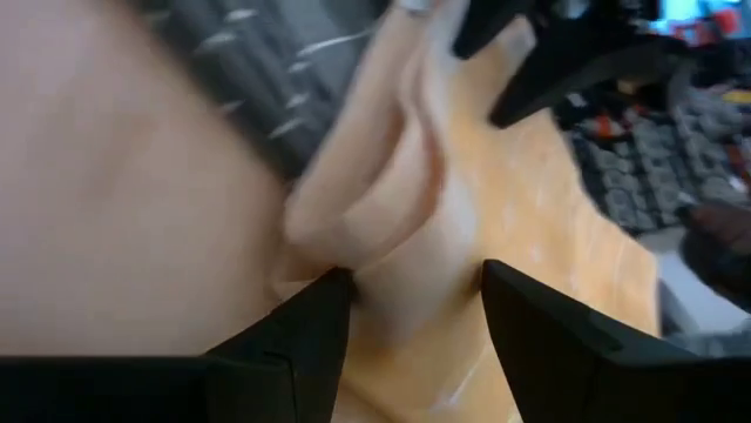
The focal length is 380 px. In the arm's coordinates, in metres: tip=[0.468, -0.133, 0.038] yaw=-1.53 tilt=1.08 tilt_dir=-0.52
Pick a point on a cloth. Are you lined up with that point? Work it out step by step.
Cloth: pixel (431, 193)
Spot straight below the gripper: (413, 281)
Gap right in the picture ≈ 0.002 m
Gap up in the picture ≈ 0.027 m
Picture right, in the arm's axes = (cos(yaw), sin(yaw)) = (cos(-1.53), sin(-1.53)) = (0.041, -0.999)
Picture up, in the arm's axes = (-sin(yaw), cos(yaw)) = (0.999, 0.041)
Move = gap right * picture right + gap up * picture up = 0.002 * (0.041, -0.999) + 0.027 * (0.999, 0.041) = (0.027, -0.001) m
Target = tip + move = (0.468, -0.133) + (0.027, -0.001) = (0.495, -0.134) m
Distance to move = sqrt(0.027^2 + (-0.001)^2) = 0.027 m
Lined up (within 0.02 m)? 0.027 >= 0.02, so no
